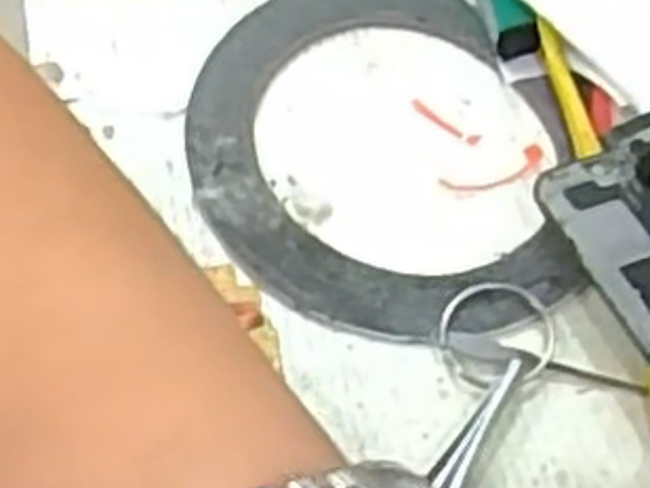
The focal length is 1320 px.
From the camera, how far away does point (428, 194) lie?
0.351 m

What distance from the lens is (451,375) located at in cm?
32.4

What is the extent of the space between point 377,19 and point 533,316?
0.342ft

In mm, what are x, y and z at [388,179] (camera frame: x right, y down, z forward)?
(17, -17, 352)

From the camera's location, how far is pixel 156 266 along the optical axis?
0.261 m

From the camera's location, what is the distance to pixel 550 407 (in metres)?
0.319

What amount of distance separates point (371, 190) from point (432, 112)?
30mm

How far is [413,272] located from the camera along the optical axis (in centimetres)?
33.7

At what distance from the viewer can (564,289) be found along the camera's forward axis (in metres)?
0.331

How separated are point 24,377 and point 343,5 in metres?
0.184

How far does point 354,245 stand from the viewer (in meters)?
0.342

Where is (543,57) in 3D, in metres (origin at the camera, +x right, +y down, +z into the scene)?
(0.061, -0.052, 0.362)

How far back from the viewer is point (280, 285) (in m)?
0.330

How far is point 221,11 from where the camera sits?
389 mm

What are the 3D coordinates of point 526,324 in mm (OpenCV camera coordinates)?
(50, 20, 325)
